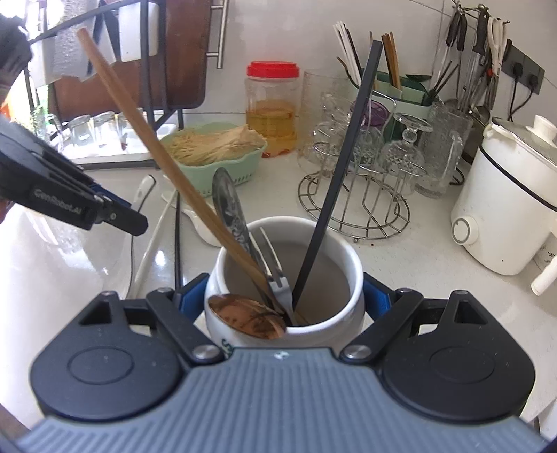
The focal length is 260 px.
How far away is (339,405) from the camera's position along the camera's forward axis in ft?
0.12

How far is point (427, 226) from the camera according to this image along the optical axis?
337mm

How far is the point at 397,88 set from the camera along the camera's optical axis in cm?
38.4

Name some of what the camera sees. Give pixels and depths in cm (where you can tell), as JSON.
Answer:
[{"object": "black chopstick", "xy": [342, 167]}, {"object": "glass rack", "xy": [354, 199]}, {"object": "glossy white table", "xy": [400, 265], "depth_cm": 27.8}, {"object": "white jar", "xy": [330, 284], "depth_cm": 13.0}, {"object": "wooden spoon", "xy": [153, 139]}, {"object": "green basket", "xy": [226, 167]}]

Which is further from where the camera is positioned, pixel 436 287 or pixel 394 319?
pixel 436 287

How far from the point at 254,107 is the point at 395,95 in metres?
0.25

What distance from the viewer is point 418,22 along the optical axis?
0.36 meters

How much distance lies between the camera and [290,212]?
0.34 meters

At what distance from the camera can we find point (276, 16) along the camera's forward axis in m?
0.38

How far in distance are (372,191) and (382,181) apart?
24 mm

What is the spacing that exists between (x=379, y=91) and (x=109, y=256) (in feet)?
1.62

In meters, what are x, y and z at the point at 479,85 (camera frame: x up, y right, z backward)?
(0.256, 0.390, -0.347)

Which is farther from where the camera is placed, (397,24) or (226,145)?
(397,24)

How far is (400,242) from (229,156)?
0.796 ft

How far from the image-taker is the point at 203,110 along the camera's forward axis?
1.650ft

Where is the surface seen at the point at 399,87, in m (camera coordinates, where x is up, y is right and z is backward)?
(0.226, 0.208, -0.382)

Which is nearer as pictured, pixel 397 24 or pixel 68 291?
pixel 68 291

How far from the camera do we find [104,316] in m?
0.07
